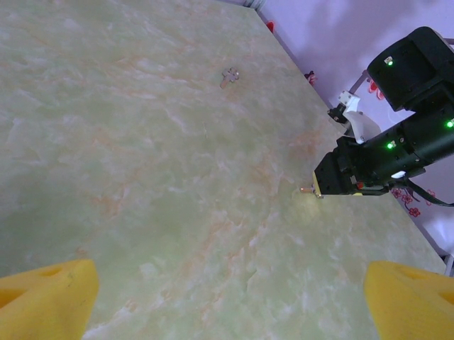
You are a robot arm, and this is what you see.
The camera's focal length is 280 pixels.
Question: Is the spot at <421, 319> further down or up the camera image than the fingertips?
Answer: down

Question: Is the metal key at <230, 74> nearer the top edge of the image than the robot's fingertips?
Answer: yes

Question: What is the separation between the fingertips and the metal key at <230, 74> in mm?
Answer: 420

